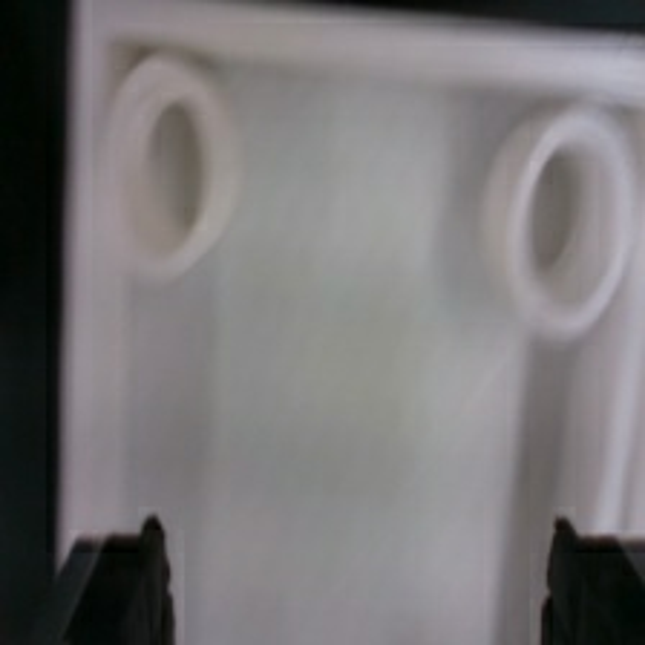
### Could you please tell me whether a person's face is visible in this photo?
No, there isn't one.

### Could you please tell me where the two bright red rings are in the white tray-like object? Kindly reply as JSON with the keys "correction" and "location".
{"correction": "The two rings are white, not bright red.", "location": "one near the upper left and one near the upper right of the tray-like object"}

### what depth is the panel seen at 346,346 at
Somewhere near 16.1 cm.

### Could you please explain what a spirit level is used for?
A spirit level is used to check whether a surface is perfectly horizontal or vertical.

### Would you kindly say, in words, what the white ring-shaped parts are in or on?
A white, tray-like object.

